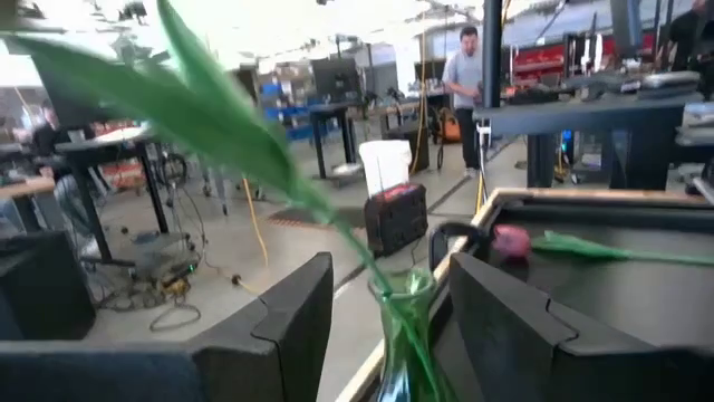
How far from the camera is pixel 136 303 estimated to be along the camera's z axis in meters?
2.22

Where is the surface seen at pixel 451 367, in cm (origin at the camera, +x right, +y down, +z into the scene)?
(7.6, 13.7, 30.2)

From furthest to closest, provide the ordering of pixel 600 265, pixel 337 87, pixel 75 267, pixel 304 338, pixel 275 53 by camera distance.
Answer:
pixel 275 53 > pixel 337 87 > pixel 75 267 > pixel 600 265 > pixel 304 338

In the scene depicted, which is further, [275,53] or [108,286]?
[275,53]

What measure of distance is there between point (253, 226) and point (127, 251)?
39.27 inches

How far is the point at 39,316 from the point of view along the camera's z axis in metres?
1.60

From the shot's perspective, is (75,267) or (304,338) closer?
(304,338)

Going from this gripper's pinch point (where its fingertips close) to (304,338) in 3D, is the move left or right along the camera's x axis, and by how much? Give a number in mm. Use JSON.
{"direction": "left", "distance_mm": 21}

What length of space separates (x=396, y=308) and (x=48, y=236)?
233.0 centimetres

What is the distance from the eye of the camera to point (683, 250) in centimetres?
42.6

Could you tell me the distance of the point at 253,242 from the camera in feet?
9.60

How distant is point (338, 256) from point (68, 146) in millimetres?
1860

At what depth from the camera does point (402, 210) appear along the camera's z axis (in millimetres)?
2399

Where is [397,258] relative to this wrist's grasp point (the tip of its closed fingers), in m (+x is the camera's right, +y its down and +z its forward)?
(0.234, 0.334, 2.254)

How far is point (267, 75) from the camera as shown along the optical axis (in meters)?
5.13

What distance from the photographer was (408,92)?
17.046 ft

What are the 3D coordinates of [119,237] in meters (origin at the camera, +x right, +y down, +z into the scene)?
(-2.056, 0.281, 3.066)

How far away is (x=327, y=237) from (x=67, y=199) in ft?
5.93

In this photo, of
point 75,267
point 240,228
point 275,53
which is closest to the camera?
point 75,267

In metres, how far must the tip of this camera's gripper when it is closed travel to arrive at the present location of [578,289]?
0.36

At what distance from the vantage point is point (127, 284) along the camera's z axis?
2.44 m

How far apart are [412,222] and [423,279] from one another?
231.7 cm

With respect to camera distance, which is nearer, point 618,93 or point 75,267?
point 618,93

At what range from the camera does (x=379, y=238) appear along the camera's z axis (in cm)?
232.6

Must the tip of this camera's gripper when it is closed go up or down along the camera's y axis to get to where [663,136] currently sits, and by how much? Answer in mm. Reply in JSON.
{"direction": "up", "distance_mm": 162}

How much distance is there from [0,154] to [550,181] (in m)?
3.20

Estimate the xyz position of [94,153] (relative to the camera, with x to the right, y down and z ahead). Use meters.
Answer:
(-1.749, -0.334, 2.353)
